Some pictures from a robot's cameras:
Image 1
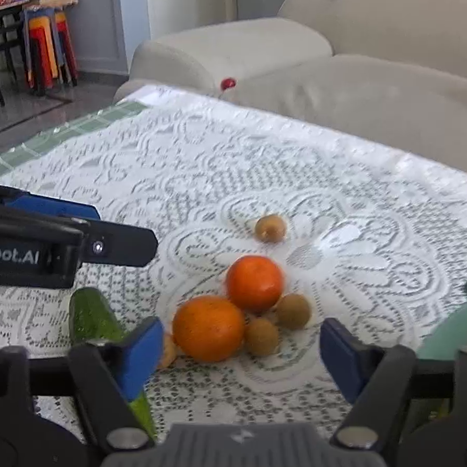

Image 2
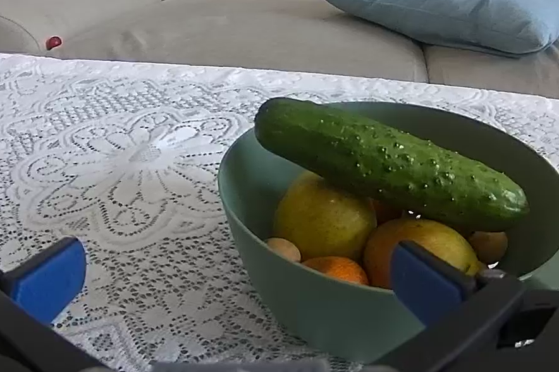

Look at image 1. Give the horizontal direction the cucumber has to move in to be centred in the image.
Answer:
right
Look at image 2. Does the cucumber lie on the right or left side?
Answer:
right
